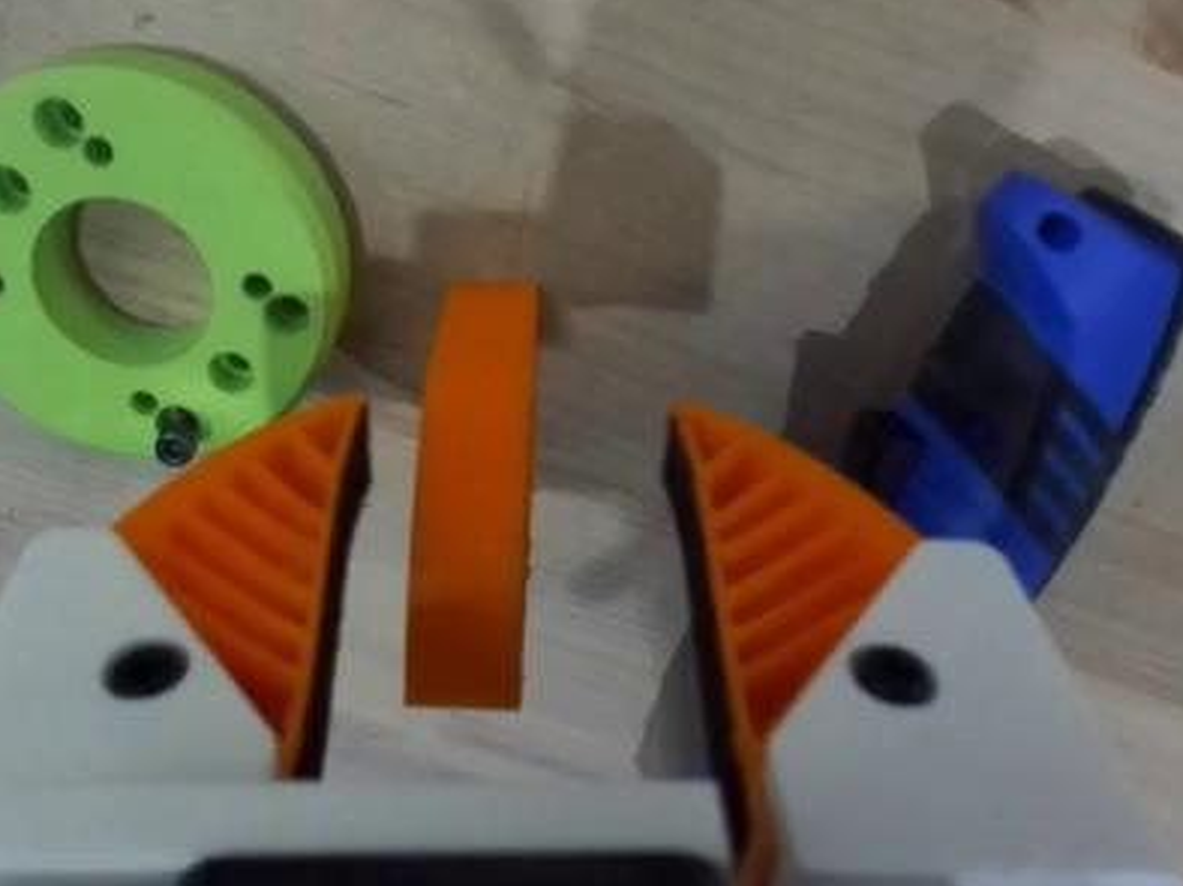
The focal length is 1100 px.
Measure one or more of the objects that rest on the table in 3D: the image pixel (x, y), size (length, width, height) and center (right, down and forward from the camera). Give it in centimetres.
1. orange rectangular block: [475, 458]; [4.0, 1.9, 9.5]; [-2.1, -0.1, 20.9] cm

